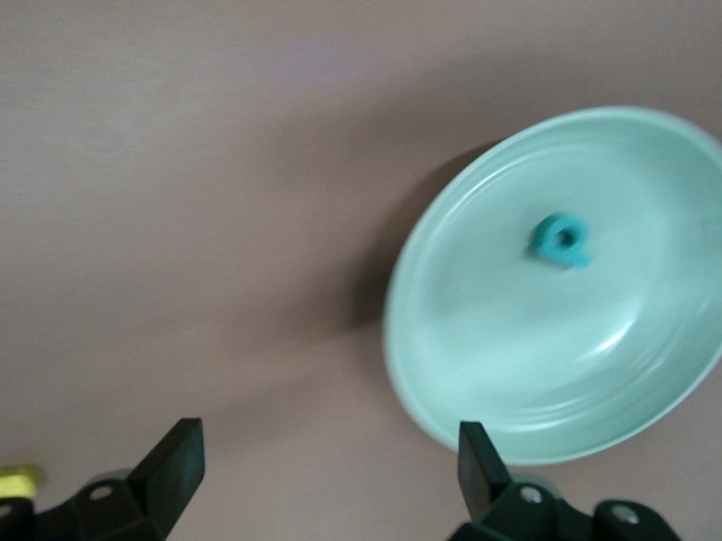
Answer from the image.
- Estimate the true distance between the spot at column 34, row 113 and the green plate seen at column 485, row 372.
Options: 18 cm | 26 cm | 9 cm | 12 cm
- 26 cm
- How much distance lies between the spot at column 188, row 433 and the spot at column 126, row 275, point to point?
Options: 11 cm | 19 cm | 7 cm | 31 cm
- 11 cm
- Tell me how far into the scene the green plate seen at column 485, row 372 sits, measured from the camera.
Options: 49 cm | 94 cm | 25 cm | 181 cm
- 25 cm
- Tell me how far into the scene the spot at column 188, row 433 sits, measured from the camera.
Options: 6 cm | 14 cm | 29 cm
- 14 cm
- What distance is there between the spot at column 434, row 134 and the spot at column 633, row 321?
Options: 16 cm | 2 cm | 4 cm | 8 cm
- 16 cm
